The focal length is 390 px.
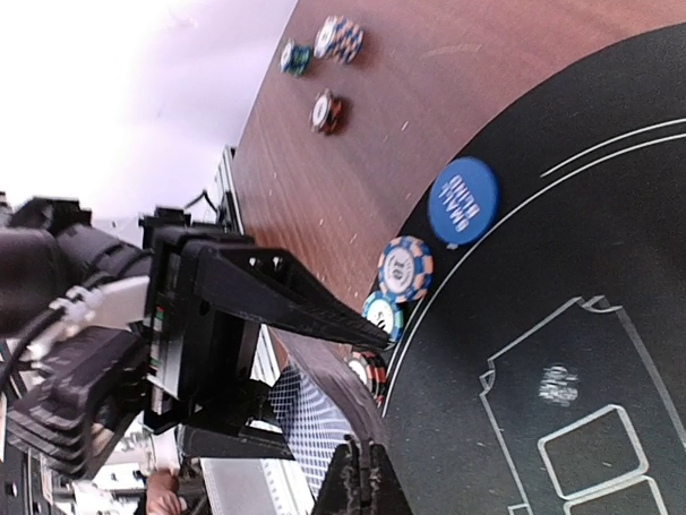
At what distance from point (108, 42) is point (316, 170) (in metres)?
0.444

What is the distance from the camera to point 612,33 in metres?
0.128

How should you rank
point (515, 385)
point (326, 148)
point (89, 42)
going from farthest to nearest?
point (89, 42), point (326, 148), point (515, 385)

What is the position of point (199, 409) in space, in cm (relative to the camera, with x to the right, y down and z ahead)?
(-6.9, 7.3, 16.7)

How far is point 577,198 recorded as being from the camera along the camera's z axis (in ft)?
0.484

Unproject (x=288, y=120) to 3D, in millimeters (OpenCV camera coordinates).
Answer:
(-67, -164, 440)

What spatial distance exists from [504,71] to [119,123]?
644 mm

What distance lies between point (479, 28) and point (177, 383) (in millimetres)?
256

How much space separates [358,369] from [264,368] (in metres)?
0.214

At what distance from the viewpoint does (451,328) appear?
0.208 m

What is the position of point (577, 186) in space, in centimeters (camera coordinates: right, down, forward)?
(10.5, -3.2, 14.8)

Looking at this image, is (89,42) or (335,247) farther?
(89,42)

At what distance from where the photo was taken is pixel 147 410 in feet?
0.525

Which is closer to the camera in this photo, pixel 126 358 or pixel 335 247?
pixel 126 358

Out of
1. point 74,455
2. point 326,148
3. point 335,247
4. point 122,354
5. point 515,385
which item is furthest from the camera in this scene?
point 326,148

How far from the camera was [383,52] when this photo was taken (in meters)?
0.285

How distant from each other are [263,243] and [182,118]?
0.331m

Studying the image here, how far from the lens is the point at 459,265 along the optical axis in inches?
8.15

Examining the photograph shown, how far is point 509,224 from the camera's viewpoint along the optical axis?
0.589ft

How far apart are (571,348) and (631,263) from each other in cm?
4.6

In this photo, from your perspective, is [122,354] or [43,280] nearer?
[122,354]

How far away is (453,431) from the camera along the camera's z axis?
19.8 centimetres

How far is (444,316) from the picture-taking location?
21.3cm
